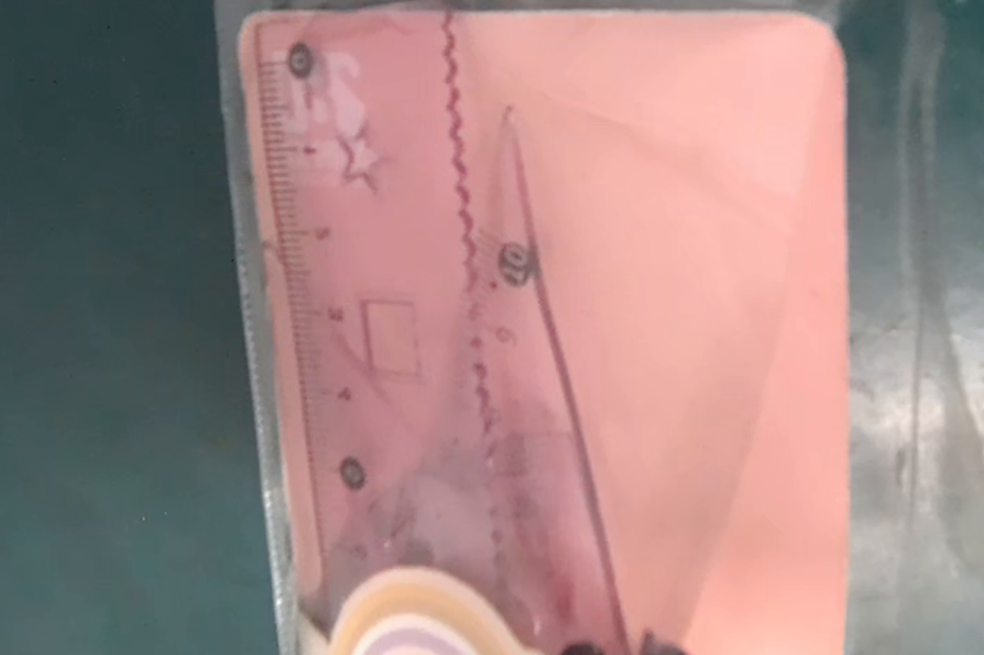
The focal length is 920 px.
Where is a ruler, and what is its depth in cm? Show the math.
Location: (438, 448)
Opposite edges: (389, 8), (461, 581)
Span in pixels = √((461 - 389)² + (581 - 8)²) = 578 px
Physical span ≈ 6.4 cm
Depth = focal length × physical span / span in pixels = 920 × 6.4 / 578 = 10.2 cm
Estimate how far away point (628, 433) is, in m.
0.11
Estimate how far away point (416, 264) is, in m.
0.11
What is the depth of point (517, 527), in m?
0.11
